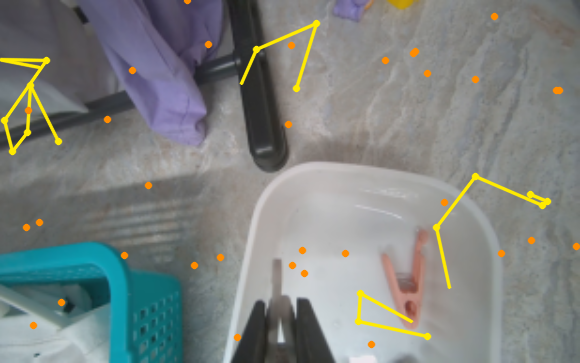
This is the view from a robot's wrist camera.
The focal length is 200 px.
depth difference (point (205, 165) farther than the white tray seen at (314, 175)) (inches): 3
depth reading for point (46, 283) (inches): 8
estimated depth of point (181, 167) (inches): 10
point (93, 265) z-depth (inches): 6
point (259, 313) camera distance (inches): 3
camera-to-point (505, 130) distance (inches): 8
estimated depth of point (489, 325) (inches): 5
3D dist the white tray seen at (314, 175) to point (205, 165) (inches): 6
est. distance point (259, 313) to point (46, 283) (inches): 11
